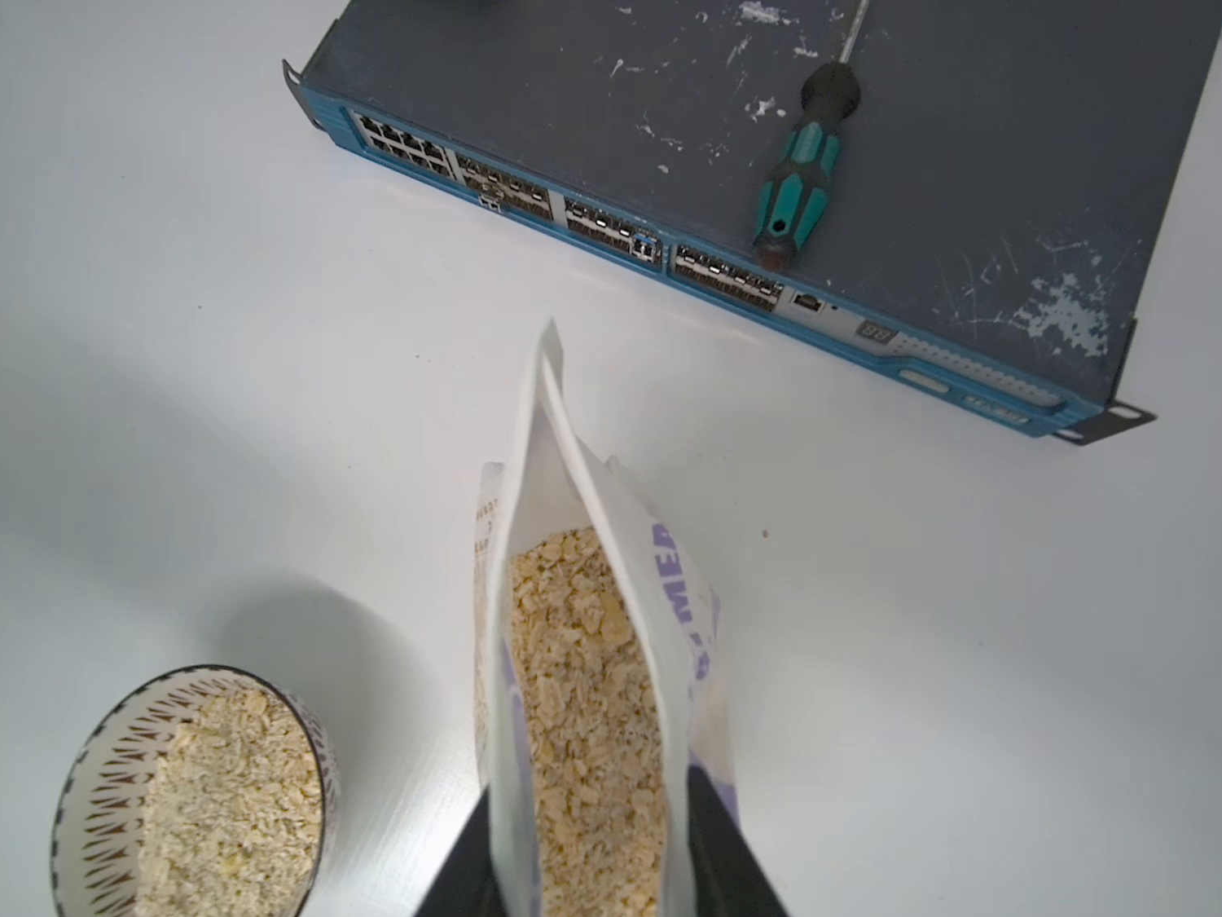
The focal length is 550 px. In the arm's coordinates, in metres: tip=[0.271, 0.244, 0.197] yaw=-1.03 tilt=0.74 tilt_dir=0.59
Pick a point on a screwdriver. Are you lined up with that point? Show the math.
Screwdriver: pixel (795, 182)
Going straight down, the gripper lands at: (615, 698)
Offset right in the image ≈ 0.082 m
Offset up in the image ≈ 0.208 m
Image right, in the arm's axes = (cos(yaw), sin(yaw)) = (cos(-1.03), sin(-1.03)) = (0.515, -0.857)
Image up, in the arm's axes = (-sin(yaw), cos(yaw)) = (0.857, 0.515)
Move = offset right × image right + offset up × image up = 0.082 × (0.515, -0.857) + 0.208 × (0.857, 0.515) = (0.220, 0.037) m
Target = tip + move = (0.271, 0.244) + (0.220, 0.037) = (0.491, 0.281) m
Distance to move = √(0.220² + 0.037²) = 0.223 m
Lined up (within 0.02 m)? 0.223 ≥ 0.02, so no
